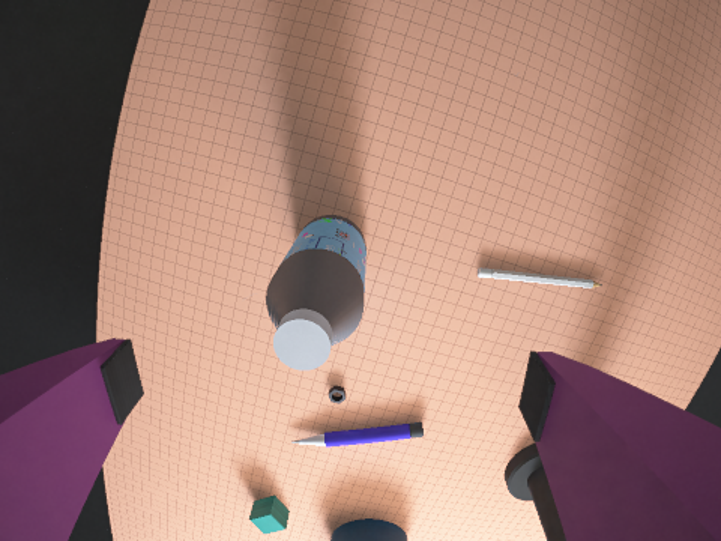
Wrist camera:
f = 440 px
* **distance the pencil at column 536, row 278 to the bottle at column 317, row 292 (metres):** 0.236
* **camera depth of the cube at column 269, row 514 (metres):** 0.465
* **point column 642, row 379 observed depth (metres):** 0.434
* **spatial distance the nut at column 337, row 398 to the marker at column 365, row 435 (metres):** 0.051
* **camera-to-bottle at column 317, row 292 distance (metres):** 0.246
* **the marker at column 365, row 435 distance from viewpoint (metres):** 0.443
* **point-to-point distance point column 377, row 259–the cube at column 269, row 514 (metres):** 0.333
